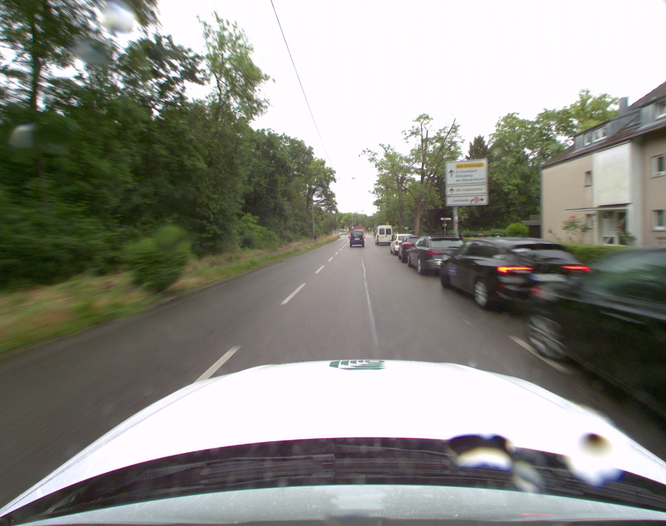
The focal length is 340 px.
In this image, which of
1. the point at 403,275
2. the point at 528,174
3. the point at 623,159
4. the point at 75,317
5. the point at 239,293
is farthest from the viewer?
the point at 528,174

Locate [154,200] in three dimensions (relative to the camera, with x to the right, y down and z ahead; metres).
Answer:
(-9.47, -3.32, 18.35)

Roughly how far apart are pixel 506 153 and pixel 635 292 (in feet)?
123

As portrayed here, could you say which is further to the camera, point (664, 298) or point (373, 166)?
point (373, 166)

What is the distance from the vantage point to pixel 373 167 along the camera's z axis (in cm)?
3862

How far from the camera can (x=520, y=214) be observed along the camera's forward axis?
35957mm

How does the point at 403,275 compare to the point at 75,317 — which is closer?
the point at 75,317

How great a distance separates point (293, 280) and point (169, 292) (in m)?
3.59

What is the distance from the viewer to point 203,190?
2126 centimetres

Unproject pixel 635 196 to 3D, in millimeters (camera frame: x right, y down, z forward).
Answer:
(15790, -3392, 16441)

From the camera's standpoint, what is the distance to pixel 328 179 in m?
73.7

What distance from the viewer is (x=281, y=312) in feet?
22.4

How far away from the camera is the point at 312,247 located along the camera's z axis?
128 feet

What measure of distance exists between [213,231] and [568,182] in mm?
24621

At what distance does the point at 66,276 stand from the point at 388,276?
13.2 metres

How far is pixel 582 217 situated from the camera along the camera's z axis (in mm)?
20604

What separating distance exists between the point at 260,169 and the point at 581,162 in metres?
32.3

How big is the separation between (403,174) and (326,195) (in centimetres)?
4539

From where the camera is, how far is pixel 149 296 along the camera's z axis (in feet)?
28.9

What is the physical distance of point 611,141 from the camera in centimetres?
1764

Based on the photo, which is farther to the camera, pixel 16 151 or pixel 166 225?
pixel 166 225

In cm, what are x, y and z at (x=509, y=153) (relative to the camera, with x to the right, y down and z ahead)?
(1884, -1147, 3401)

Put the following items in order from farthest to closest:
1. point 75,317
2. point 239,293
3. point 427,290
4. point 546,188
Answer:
point 546,188
point 239,293
point 427,290
point 75,317
